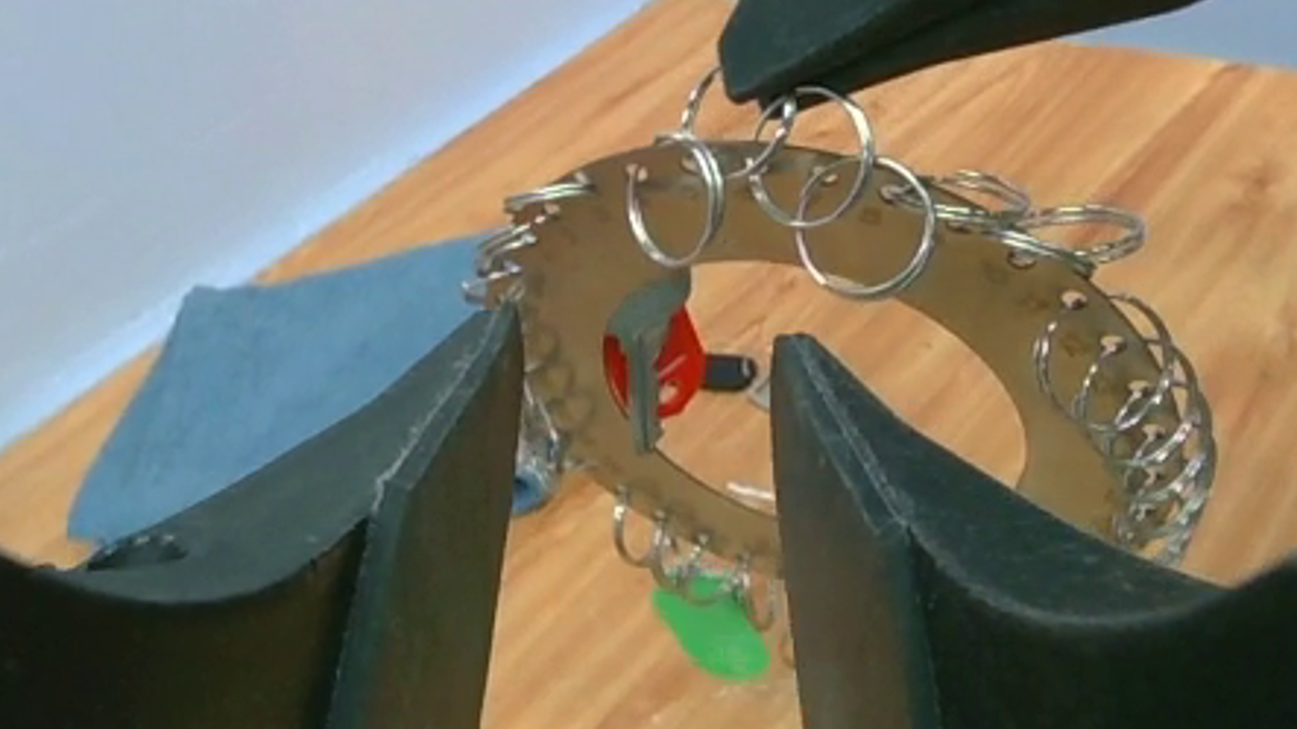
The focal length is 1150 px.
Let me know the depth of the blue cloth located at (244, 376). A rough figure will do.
612 millimeters
